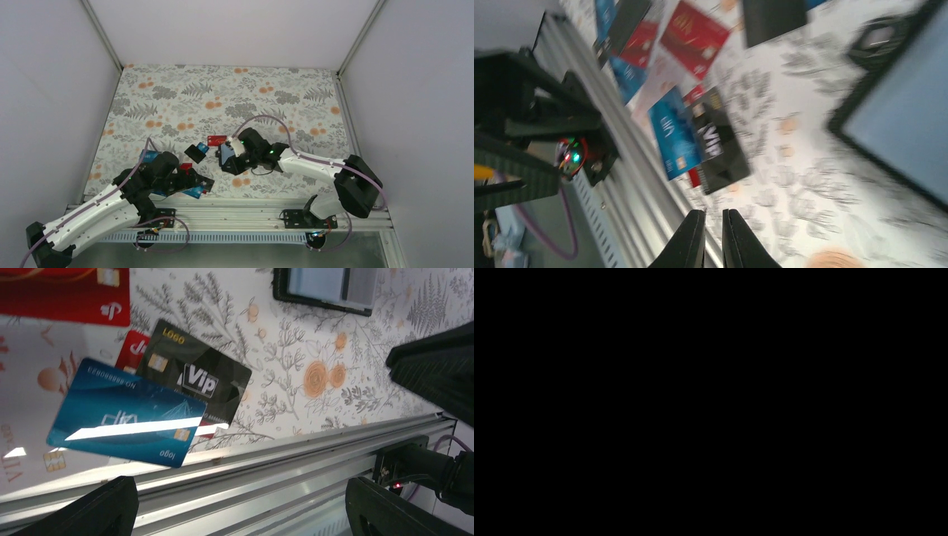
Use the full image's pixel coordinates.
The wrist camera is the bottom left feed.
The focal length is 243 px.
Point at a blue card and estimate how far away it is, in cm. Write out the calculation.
Position in the image: (126, 413)
Edges: (63, 400), (189, 446)
Apparent span = √((189 - 63)² + (446 - 400)²) = 134 px
Physical span ≈ 8.5 cm
Depth = focal length · physical span / apparent span = 243 · 8.5 / 134 = 15.4 cm
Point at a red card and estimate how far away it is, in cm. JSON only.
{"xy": [130, 346], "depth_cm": 14.7}
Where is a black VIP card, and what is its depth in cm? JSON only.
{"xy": [192, 377], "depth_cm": 17.4}
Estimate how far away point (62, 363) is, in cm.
12.9
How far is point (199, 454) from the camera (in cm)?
19.3
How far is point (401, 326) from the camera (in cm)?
34.5
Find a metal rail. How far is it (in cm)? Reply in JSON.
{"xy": [268, 474], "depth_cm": 24.4}
